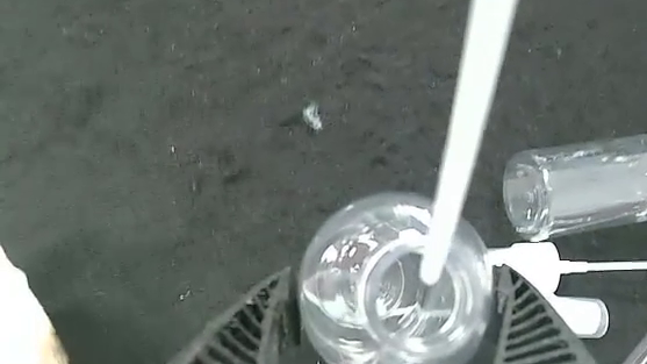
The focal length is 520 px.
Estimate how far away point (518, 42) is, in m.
0.29
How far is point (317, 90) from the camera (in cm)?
26.8
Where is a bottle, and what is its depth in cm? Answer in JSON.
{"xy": [633, 179], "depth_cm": 24.7}
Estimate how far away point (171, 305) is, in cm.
22.7
